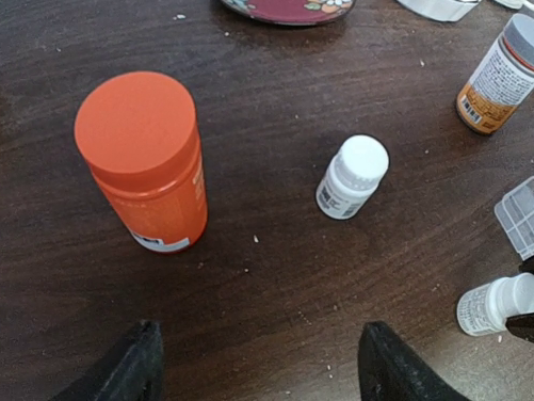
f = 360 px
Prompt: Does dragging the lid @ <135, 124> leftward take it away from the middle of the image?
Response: yes

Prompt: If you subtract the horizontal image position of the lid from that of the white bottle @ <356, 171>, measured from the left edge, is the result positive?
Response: yes

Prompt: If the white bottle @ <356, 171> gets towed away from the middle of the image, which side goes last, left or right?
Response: left

